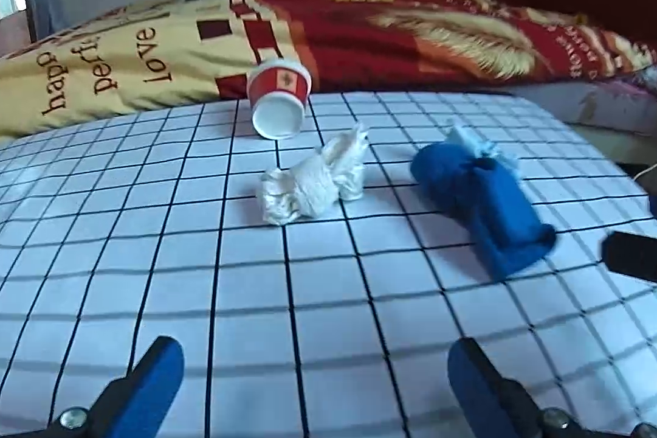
**Question:** Is the breadth of the paper cup near (x=277, y=88) smaller than 0.03 metres? Return a boolean.
**Answer:** False

**Question:** How far is the paper cup near (x=277, y=88) from me, looking through this camera? A rough figure will do.
**Answer:** It's 0.34 metres away.

